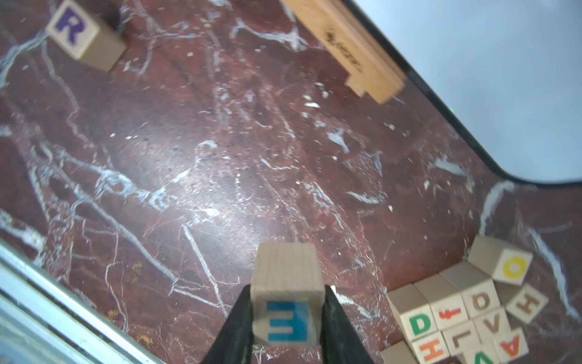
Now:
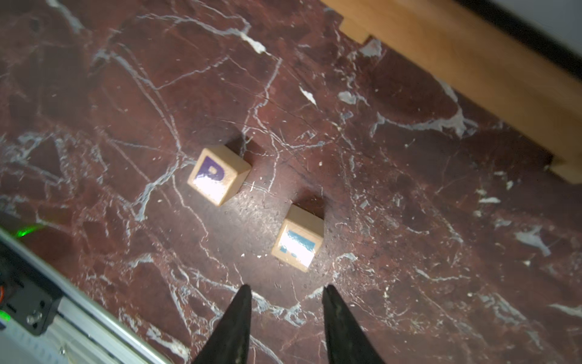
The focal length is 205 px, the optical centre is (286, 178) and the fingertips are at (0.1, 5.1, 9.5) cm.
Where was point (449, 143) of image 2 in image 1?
[287, 54]
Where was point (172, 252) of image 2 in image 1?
[35, 126]
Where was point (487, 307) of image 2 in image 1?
[309, 193]
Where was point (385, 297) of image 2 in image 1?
[236, 182]
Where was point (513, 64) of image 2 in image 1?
out of view
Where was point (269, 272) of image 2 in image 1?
[137, 154]
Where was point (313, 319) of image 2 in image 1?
[175, 203]
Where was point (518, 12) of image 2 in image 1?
out of view
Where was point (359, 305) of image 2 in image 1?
[216, 190]
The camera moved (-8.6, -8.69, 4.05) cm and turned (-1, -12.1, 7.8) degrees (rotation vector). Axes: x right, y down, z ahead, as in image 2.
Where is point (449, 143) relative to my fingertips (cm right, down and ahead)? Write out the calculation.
Same point in image 1: (287, 54)
Lens distortion: small
Corrected for the turn = (287, 54) rotated by (1, 12.1, -7.8) degrees = (313, 45)
Parallax in x = 313 − 449 = -136 px
Pixels from centre = 313 − 286 = 27 px
Depth = (focal length × move right − pixels from centre × move ahead) ÷ parallax = (205 × (-8.6) − 27 × 4.05) ÷ (-136) = (-1763 − 109.35) ÷ (-136) = -1872.35 ÷ (-136) = 13.8 cm
Right of the camera ≈ 11.0 cm
Down from the camera ≈ -2.2 cm
From the fingertips = (right, down, depth) − fingertips = (11.0, -2.2, 13.8) − (0.1, 5.1, 9.5) = (10.9, -7.3, 4.3) cm
Between the fingers? no
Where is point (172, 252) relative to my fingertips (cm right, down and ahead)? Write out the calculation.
Same point in image 1: (35, 126)
Lens distortion: small, but non-square pixels can throw off triangulation
Depth ≈ 19.9 cm
Right of the camera ≈ -11.1 cm
Down from the camera ≈ 6.7 cm
From the fingertips = (right, down, depth) − fingertips = (-11.1, 6.7, 19.9) − (0.1, 5.1, 9.5) = (-11.2, 1.6, 10.4) cm
Between the fingers? no
